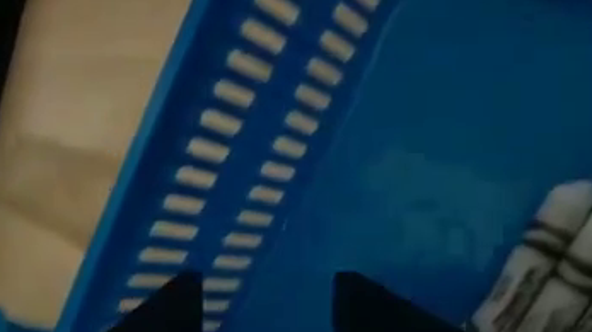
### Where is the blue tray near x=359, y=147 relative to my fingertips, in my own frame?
right by 28 millimetres / up by 16 millimetres / forward by 57 millimetres

